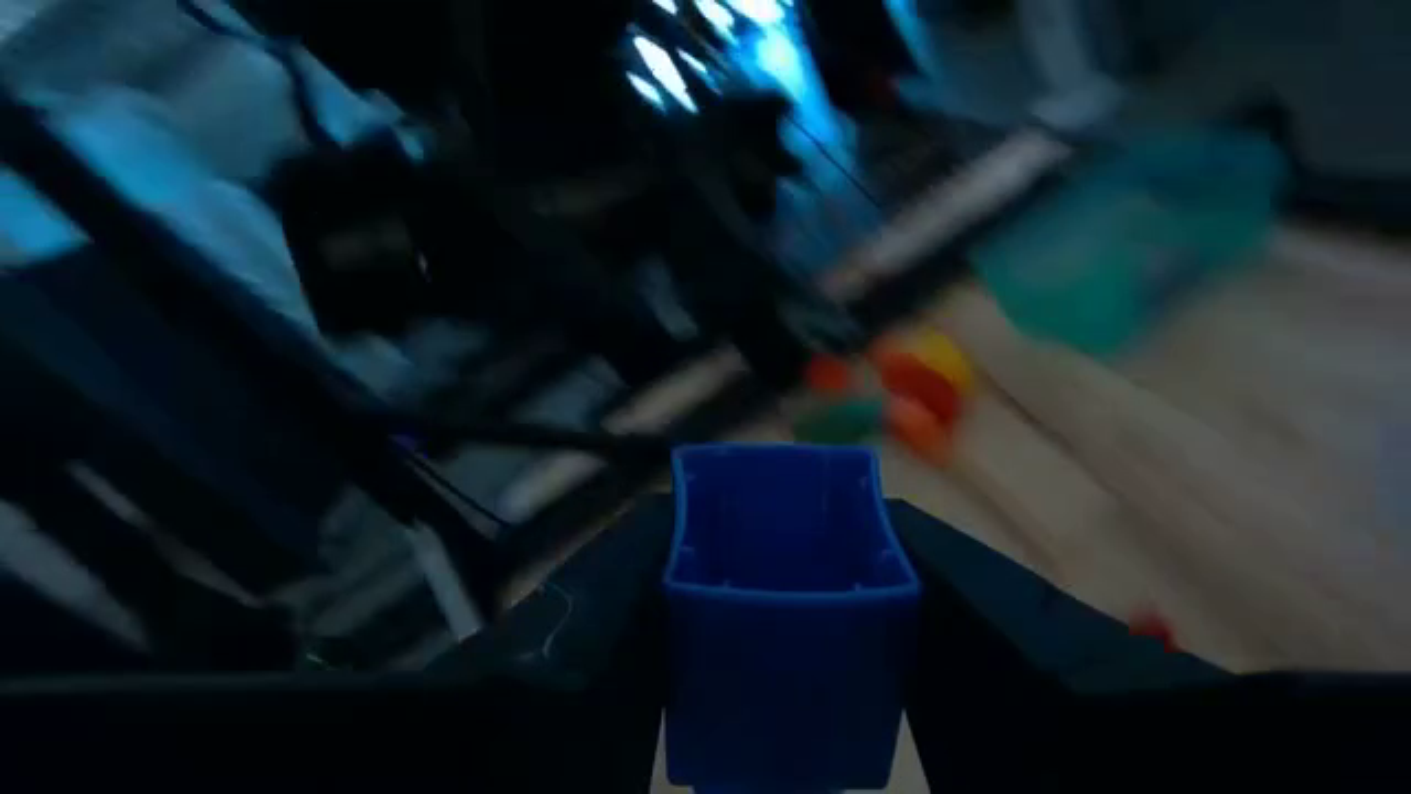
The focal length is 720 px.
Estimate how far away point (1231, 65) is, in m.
2.33
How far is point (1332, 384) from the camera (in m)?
0.40
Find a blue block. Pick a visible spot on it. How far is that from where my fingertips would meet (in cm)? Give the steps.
Where the fingertips would meet: pixel (782, 522), depth ~ 10.9 cm
Blue block: pixel (757, 737), depth ~ 8.4 cm
Forward = object depth - fingertip depth = 8.4 - 10.9 = -2.5 cm
Right of the fingertips ~ -0.5 cm
Down from the fingertips ~ 2.1 cm
Distance = sqrt(forward**2 + right**2 + down**2) = sqrt((-2.5)**2 + (-0.5)**2 + 2.1**2) = 3.3 cm
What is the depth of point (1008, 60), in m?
3.38
